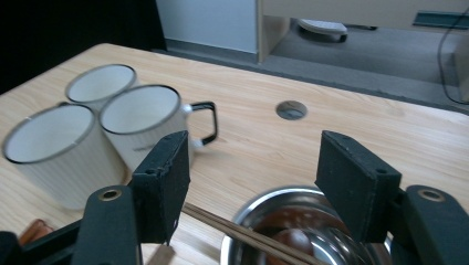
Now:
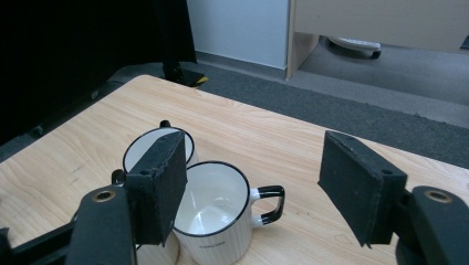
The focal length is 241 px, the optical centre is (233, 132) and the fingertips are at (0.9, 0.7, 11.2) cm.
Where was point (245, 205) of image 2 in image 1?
[173, 111]
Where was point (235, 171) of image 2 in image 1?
[169, 90]
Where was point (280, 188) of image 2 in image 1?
[211, 103]
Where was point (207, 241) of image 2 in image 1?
[138, 141]
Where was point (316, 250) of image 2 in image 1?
[251, 165]
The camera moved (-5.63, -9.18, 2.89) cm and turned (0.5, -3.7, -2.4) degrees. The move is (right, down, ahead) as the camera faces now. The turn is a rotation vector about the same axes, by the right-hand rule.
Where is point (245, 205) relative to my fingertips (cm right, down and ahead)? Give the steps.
In image 1: (173, 111)
Lens distortion: small
With the camera's turn undone = (173, 111) rotated by (-0.5, 3.7, 2.4) degrees = (190, 111)
Shift in y = 111 - 205 = -94 px
Pixels from centre = 111 - 132 = -21 px
Depth = (focal length · move down - pixels from centre · move ahead) / shift = (241 · (-9.18) - (-21) · 2.89) / (-94) = (-2212.38 - (-60.69)) / (-94) = -2151.69 / (-94) = 22.9 cm
Right of the camera = (x - centre x) · depth / focal length = (245 - 233) · 22.9 / 241 = 1.1 cm
Down from the camera = (y - centre y) · depth / focal length = (205 - 132) · 22.9 / 241 = 6.9 cm
From the fingertips = (right, down, depth) - fingertips = (1.1, 6.9, 22.9) - (0.9, 0.7, 11.2) = (0.2, 6.2, 11.7) cm
Between the fingers? no
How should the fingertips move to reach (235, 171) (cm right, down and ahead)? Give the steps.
In image 1: (169, 90)
Lens distortion: small
With the camera's turn undone = (169, 90) rotated by (-0.5, 3.7, 2.4) degrees = (187, 90)
Shift in y = 90 - 171 = -81 px
Pixels from centre = 90 - 132 = -42 px
Depth = (focal length · move down - pixels from centre · move ahead) / shift = (241 · (-9.18) - (-42) · 2.89) / (-81) = (-2212.38 - (-121.38)) / (-81) = -2091 / (-81) = 25.8 cm
Right of the camera = (x - centre x) · depth / focal length = (235 - 233) · 25.8 / 241 = 0.2 cm
Down from the camera = (y - centre y) · depth / focal length = (171 - 132) · 25.8 / 241 = 4.2 cm
From the fingertips = (right, down, depth) - fingertips = (0.2, 4.2, 25.8) - (0.9, 0.7, 11.2) = (-0.7, 3.5, 14.6) cm
Between the fingers? no
